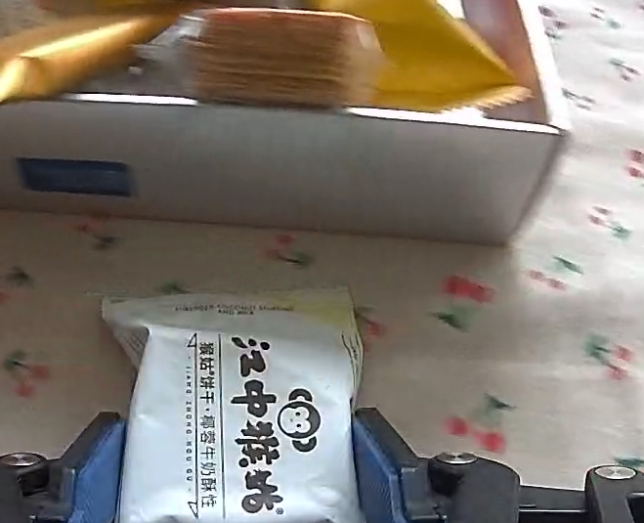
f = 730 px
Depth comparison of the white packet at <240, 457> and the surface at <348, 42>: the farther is the surface at <348, 42>.
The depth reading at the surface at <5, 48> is 6.5 inches.
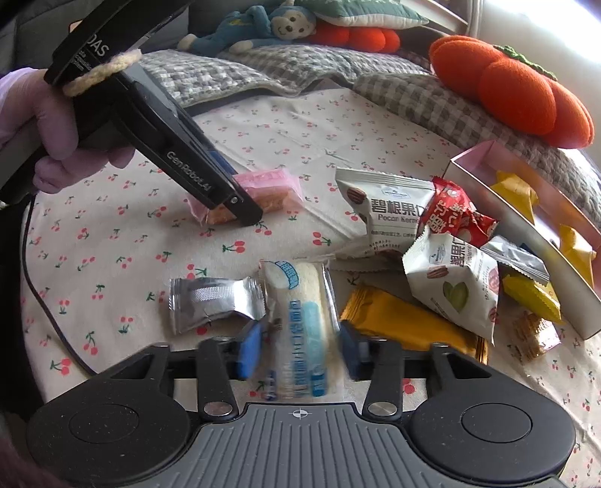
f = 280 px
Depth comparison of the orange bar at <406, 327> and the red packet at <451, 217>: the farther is the red packet.
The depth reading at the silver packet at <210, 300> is 6.3 inches.
